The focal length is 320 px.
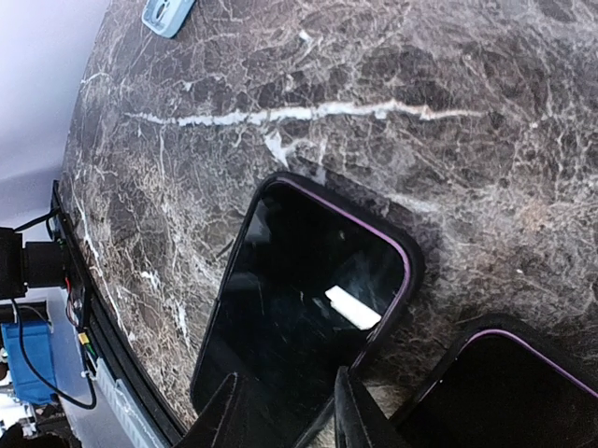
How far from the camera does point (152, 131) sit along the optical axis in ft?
0.714

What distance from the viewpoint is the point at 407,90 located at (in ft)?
0.341

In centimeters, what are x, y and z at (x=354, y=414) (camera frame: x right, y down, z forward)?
(1.7, 4.9, 7.1)

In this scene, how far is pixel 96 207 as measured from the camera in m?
0.298

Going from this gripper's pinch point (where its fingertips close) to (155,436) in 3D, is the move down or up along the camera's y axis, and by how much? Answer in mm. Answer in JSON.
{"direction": "down", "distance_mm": 136}

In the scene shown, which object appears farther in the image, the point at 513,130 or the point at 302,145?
the point at 302,145

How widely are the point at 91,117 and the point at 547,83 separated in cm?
43.5

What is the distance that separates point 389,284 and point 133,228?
0.686 feet

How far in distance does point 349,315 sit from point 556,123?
0.093 m

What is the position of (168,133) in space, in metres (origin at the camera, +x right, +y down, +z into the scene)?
(-0.083, -0.063, 0.202)

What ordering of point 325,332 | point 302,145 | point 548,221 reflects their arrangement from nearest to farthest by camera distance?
point 548,221, point 325,332, point 302,145

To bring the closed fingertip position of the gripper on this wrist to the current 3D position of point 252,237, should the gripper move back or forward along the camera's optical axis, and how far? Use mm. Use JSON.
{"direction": "forward", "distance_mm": 39}

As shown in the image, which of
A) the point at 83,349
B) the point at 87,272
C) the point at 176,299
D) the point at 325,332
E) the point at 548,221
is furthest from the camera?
the point at 83,349

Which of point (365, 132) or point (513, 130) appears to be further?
point (365, 132)

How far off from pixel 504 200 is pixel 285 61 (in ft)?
0.370

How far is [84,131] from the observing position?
13.76 inches

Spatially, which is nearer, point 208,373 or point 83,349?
point 208,373

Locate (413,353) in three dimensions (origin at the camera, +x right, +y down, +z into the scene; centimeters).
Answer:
(4.4, 4.5, 10.2)

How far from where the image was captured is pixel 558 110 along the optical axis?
0.234ft

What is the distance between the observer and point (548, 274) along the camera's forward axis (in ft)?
0.245

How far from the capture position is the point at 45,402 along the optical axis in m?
0.543

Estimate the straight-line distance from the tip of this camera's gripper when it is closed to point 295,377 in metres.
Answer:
0.026

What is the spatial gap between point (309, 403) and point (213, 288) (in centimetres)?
8.2

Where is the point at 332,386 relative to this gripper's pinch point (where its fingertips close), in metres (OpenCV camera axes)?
(0.015, 0.008, 0.014)

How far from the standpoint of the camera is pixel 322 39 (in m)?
0.127

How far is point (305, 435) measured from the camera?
115 millimetres

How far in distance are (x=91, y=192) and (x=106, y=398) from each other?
0.789ft
